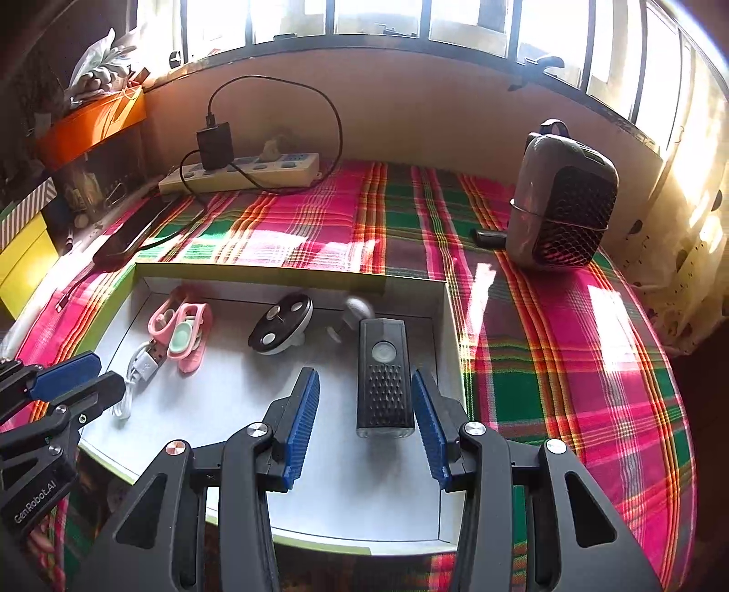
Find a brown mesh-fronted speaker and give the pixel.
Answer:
[562, 200]

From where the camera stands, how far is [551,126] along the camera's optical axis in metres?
0.182

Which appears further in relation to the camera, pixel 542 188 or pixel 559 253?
pixel 559 253

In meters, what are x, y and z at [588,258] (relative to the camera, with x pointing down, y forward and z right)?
(-0.049, 0.215, 0.233)

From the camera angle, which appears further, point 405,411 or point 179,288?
point 179,288

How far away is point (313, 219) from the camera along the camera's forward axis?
0.277 meters

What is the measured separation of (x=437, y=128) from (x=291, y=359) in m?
0.396

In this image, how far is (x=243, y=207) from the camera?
0.293m

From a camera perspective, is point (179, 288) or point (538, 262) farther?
point (538, 262)

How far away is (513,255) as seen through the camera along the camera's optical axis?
23.5cm

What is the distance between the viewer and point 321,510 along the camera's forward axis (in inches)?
4.23

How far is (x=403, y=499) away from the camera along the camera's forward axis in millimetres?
113

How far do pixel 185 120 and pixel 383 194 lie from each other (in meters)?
0.413

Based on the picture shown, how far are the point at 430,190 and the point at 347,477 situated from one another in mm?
341

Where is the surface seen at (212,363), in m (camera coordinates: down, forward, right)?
(0.037, 0.158, -0.096)

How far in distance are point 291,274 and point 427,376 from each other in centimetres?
10.5

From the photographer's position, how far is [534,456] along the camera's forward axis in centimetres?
6.5

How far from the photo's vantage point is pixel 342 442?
0.435 ft
